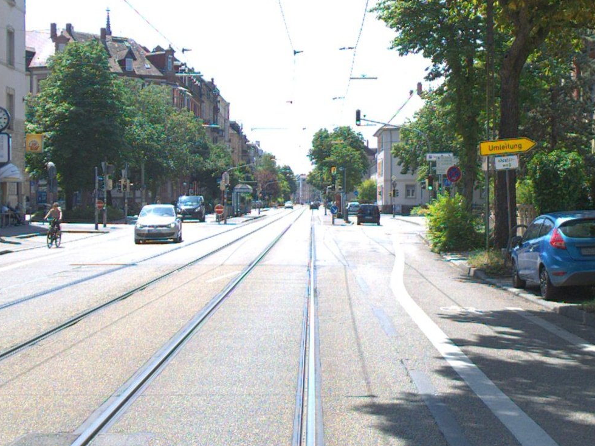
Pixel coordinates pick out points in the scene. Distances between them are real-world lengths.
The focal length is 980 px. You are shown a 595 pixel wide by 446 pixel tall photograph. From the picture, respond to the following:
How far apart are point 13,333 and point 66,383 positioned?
3500 mm

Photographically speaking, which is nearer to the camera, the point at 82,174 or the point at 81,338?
the point at 81,338

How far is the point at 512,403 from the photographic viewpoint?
755 centimetres

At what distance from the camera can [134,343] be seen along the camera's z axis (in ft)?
34.5

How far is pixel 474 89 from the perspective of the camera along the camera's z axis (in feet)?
105

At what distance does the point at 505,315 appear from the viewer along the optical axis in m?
14.0

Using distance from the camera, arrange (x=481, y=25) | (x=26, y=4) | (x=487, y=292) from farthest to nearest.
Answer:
(x=26, y=4)
(x=481, y=25)
(x=487, y=292)

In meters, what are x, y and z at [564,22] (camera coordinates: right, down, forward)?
(6.36, -4.55, 23.08)

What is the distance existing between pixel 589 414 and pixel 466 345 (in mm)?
3425

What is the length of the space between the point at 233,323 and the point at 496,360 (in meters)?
3.63

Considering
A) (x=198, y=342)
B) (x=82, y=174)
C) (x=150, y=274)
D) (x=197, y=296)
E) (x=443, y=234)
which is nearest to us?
(x=198, y=342)

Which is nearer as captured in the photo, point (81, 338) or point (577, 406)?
point (577, 406)

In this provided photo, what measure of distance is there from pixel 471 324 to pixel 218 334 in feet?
11.5

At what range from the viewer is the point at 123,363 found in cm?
928

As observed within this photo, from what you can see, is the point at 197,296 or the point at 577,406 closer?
the point at 577,406

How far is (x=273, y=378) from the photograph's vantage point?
852cm

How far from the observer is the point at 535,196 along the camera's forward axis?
1431 inches

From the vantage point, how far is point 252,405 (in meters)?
7.32

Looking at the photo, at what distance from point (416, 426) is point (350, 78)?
52.5 metres

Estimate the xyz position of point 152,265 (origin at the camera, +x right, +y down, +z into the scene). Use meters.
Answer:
(-3.44, 0.98, 23.49)

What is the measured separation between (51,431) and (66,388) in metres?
1.43

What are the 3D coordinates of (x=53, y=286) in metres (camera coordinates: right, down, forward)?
(-4.37, 1.08, 17.74)

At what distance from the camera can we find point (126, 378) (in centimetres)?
849
